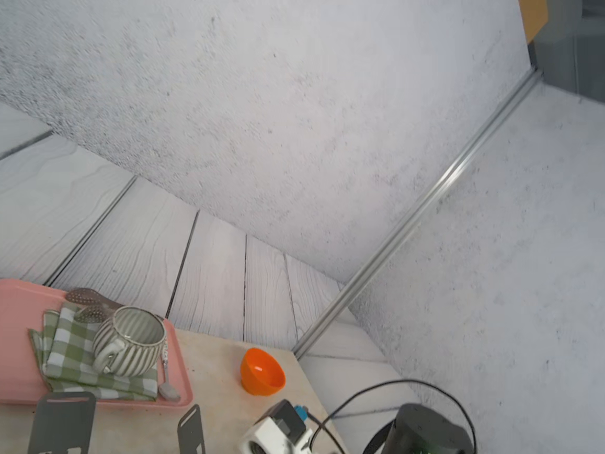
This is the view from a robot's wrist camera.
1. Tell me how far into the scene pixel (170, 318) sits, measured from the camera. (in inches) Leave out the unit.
29.5
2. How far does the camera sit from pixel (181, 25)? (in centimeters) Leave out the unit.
53.0
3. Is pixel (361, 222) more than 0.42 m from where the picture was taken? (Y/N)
Y
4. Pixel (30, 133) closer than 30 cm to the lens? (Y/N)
N
